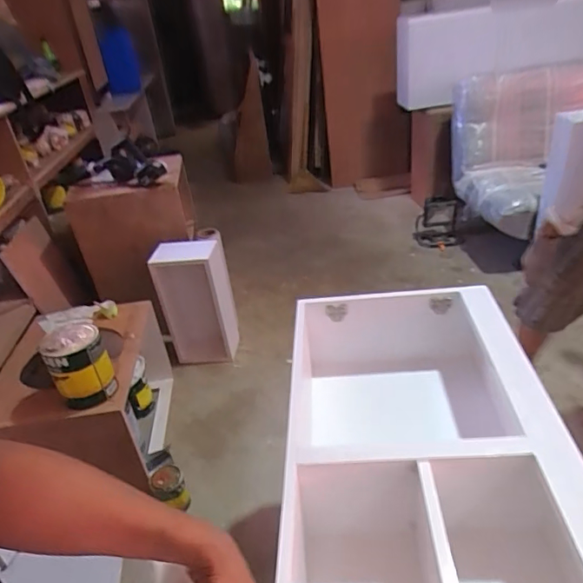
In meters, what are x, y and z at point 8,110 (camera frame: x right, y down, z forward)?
(-1.288, -0.818, 2.351)

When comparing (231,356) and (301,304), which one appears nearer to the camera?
(301,304)

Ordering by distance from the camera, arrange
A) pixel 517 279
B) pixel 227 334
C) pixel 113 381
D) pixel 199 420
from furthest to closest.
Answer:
pixel 517 279, pixel 227 334, pixel 199 420, pixel 113 381

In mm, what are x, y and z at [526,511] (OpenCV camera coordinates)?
(398, 371, 802)

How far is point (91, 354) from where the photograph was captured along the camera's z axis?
1.428 meters

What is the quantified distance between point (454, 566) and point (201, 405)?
1321mm

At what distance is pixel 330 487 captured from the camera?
87.1 cm

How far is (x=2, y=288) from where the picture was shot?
2.156m

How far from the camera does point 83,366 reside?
1.412 metres

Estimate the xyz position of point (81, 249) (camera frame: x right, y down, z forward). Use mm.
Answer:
(-990, -193, 2379)

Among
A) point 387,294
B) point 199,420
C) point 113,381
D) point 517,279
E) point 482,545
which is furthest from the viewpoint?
point 517,279

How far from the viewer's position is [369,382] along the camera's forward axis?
138.6 centimetres

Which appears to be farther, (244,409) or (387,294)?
(244,409)

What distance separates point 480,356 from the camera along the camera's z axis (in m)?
1.298

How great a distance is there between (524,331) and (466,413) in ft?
1.595

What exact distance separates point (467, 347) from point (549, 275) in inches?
13.83

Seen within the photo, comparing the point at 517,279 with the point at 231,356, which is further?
the point at 517,279

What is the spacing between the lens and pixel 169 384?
220.0cm

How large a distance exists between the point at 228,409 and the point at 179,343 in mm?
445

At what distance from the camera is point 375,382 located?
1379 millimetres

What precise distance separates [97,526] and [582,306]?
1.488 metres

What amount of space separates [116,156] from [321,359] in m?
1.392

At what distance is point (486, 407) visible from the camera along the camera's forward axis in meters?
1.304
